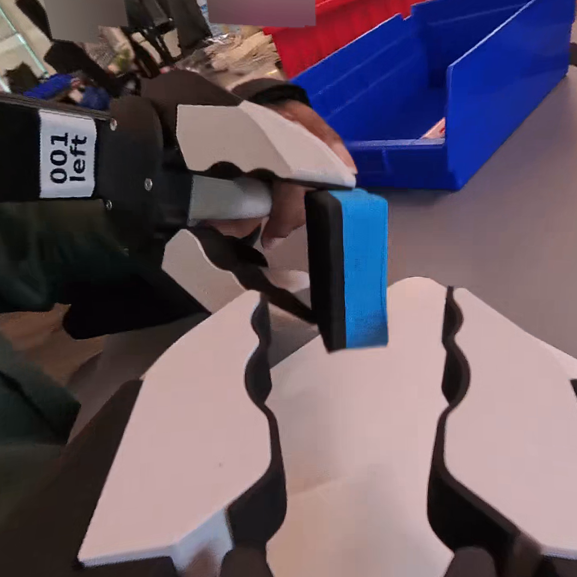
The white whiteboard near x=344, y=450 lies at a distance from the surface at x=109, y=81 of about 100 inches.
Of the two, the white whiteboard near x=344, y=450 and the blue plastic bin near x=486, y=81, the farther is the blue plastic bin.
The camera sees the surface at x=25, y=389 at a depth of 12 inches.
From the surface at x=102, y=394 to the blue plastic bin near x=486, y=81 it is 15 inches.
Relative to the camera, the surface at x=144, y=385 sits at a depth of 4 inches.
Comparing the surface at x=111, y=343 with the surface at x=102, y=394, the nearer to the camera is the surface at x=102, y=394.
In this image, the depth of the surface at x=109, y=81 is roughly 93 inches.
